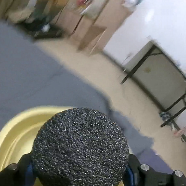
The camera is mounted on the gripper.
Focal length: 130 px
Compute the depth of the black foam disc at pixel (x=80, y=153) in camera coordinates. Around 7.6 centimetres
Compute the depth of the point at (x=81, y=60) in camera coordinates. Around 162.5 centimetres
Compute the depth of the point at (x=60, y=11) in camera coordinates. Around 162.1 centimetres
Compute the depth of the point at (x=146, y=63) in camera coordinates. Around 189.7 centimetres
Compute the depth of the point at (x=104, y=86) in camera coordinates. Around 145.2 centimetres
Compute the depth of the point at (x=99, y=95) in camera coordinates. Around 34.8 centimetres
